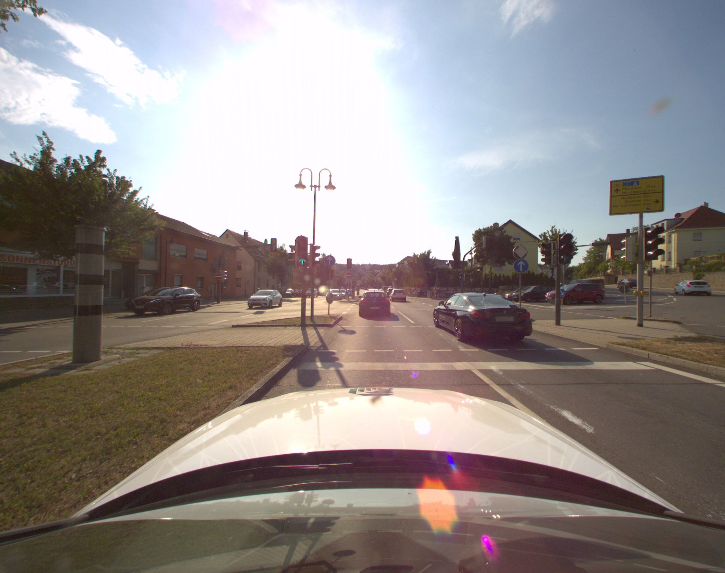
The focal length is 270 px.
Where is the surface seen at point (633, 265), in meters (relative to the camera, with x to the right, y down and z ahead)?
(46.55, -3.37, 47.43)

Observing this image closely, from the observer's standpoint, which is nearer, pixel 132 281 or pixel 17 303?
pixel 17 303

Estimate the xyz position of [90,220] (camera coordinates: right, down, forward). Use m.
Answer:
(-15.95, -3.67, 15.62)

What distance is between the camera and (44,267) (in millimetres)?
16589

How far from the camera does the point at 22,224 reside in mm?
12171

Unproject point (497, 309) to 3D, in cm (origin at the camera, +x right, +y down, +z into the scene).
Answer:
(328, 62, 683)

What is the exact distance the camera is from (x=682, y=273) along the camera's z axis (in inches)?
1460

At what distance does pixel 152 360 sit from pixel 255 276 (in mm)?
40741

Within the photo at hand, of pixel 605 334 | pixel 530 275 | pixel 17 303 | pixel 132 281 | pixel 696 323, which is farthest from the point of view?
pixel 530 275

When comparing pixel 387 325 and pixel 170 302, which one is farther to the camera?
pixel 170 302

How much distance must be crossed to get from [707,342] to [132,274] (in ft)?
104

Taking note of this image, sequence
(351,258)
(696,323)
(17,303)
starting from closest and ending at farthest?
(696,323)
(17,303)
(351,258)

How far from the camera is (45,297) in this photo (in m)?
16.4

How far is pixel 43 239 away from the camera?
41.1 ft

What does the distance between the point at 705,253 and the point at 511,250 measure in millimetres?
30650

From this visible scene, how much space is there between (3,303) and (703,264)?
6500 centimetres

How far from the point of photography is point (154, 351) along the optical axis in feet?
20.8

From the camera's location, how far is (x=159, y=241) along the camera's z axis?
2486cm

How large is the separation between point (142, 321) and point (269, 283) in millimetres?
37177

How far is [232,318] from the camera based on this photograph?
13.9m

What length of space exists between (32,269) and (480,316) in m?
24.4

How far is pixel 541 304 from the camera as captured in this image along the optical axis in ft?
71.3

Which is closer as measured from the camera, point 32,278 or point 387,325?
point 387,325
